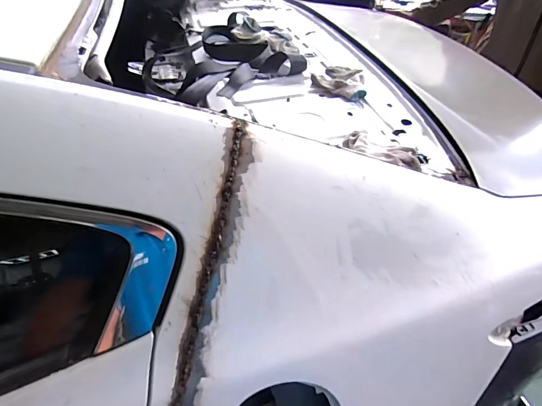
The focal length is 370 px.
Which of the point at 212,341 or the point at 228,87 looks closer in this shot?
the point at 212,341

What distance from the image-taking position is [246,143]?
43.3cm

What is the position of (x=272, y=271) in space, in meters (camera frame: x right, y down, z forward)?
(0.002, 0.084, 0.454)

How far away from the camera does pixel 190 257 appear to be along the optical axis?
424mm

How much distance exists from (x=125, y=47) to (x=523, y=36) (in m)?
1.538

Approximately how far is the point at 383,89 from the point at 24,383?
2.777 feet

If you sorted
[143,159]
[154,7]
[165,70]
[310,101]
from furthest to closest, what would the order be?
[154,7], [165,70], [310,101], [143,159]

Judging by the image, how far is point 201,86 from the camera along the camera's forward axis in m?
0.892

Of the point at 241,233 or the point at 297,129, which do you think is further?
the point at 297,129

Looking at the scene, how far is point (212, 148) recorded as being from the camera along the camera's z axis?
0.412 m

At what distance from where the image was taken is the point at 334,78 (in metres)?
0.876

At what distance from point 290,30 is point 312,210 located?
918 millimetres

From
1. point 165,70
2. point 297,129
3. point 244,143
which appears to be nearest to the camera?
point 244,143

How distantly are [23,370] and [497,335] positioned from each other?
0.662 meters

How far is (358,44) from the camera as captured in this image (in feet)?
3.530

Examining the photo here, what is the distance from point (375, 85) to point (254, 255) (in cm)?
60.6

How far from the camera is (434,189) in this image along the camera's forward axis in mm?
571

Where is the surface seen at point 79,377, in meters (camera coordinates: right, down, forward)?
(-0.215, 0.196, 0.414)

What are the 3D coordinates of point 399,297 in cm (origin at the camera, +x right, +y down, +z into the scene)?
(18.1, 13.3, 52.0)

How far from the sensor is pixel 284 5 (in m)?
1.383

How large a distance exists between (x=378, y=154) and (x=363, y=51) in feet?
1.845

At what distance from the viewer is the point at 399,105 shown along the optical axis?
0.820 meters
